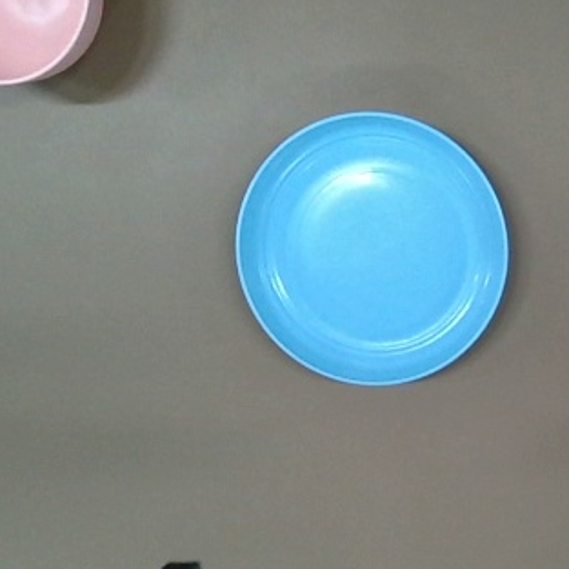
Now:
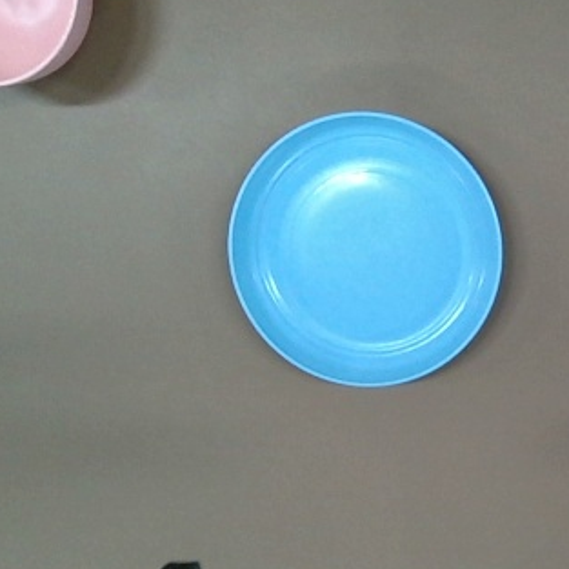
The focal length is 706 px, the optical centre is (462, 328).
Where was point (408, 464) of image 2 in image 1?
[412, 463]
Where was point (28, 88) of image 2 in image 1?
[38, 86]
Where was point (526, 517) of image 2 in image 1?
[529, 516]
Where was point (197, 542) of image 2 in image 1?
[198, 542]
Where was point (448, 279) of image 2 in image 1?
[453, 278]
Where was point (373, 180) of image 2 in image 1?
[380, 180]
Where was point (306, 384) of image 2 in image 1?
[311, 382]
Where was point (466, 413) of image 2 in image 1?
[470, 412]
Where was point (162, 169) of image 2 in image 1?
[170, 168]
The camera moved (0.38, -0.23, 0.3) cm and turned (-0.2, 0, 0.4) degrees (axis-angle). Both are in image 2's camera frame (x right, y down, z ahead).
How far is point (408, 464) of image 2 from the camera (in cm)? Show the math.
In image 1: (412, 463)
Lens distortion: small
With the camera's turn undone = (412, 463) rotated by (0.2, 0, -0.4) degrees = (413, 461)
Parallax in x = 413 - 408 = 5 px, too small to triangulate
Depth ≈ 56.1 cm
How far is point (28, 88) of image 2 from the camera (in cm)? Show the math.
In image 1: (38, 86)
Lens distortion: too large to triangulate
Depth ≈ 51.3 cm
